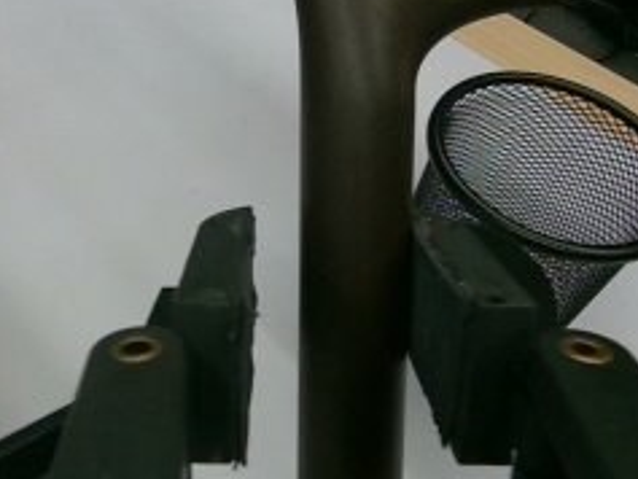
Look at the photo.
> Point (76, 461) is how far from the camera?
about 5.2 cm
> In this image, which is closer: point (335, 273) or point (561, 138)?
point (335, 273)
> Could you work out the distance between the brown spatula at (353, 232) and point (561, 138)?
about 18.1 cm
